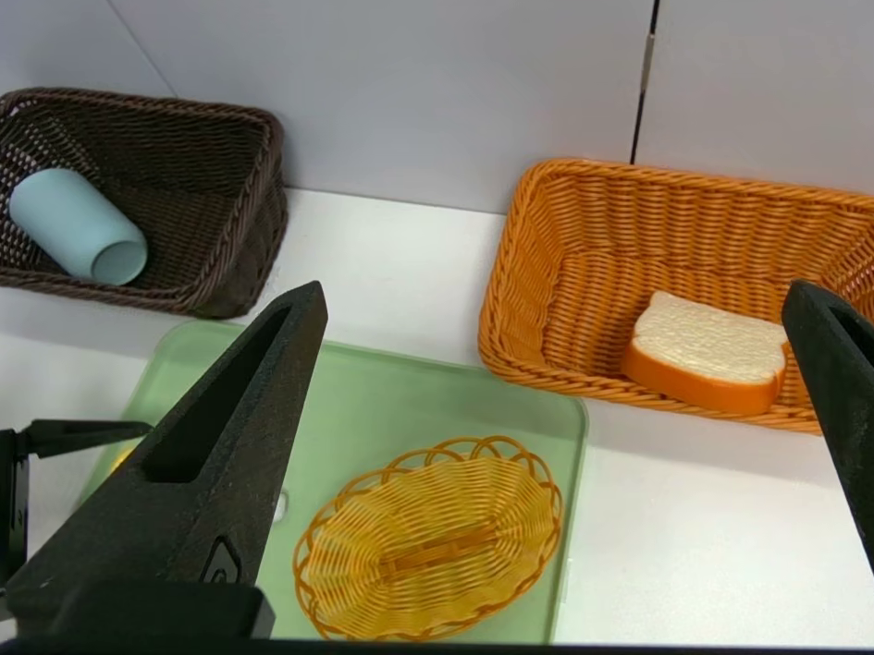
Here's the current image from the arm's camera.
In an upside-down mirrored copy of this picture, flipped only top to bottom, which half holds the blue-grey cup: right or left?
Left

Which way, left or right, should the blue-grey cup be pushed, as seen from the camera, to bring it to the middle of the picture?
Right

